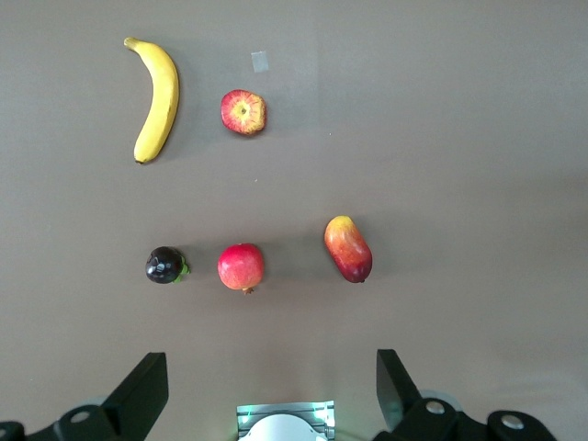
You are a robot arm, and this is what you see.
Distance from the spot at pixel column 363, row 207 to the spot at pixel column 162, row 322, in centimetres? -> Roughly 42.7 centimetres in a straight line.
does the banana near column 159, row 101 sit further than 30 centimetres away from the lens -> yes
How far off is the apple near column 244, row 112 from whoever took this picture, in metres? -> That's 0.531 metres.
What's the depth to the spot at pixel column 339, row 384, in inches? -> Approximately 27.8 inches.
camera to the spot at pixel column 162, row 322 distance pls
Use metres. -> About 0.663 metres.
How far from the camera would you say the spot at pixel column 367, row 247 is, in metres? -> Close to 0.601 metres.
